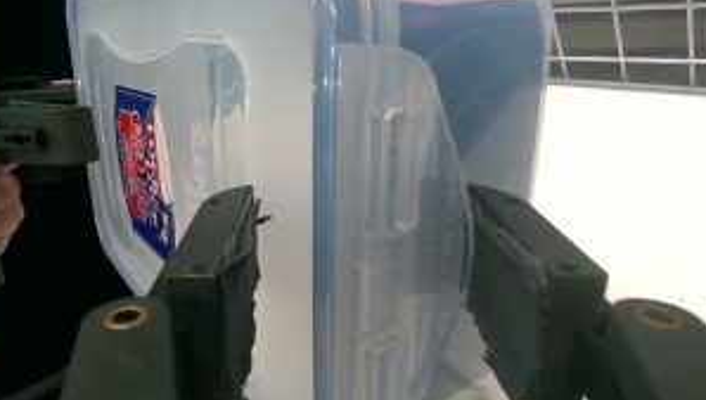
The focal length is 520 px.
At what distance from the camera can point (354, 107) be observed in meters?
0.079

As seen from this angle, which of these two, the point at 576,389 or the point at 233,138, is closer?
the point at 576,389

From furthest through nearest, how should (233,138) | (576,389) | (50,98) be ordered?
(50,98) → (233,138) → (576,389)

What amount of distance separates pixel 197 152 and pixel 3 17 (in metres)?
1.059

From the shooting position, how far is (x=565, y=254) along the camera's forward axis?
0.256 feet

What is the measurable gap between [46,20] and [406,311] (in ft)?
3.807

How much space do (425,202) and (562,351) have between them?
0.032 metres

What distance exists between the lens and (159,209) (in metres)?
0.200

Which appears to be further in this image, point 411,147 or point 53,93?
point 53,93

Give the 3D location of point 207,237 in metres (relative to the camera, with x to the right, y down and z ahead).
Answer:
(-0.023, 0.006, 0.079)

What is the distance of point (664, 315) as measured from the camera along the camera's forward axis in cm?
7.0

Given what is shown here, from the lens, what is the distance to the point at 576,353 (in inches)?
2.96

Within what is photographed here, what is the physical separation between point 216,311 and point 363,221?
0.028m

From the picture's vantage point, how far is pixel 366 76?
0.079 metres

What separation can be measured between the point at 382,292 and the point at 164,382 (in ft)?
0.148

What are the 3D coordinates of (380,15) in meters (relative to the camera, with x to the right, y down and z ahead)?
(0.004, -0.028, 0.079)

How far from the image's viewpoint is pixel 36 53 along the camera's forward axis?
0.995m

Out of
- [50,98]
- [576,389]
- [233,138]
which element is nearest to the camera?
[576,389]

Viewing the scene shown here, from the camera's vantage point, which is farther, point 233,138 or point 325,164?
point 233,138

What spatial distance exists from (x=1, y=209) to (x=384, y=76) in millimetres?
264

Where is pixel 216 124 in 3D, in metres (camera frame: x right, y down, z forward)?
(-0.037, -0.020, 0.136)

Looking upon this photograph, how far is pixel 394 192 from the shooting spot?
86mm

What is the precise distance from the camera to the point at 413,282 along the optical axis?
0.307ft
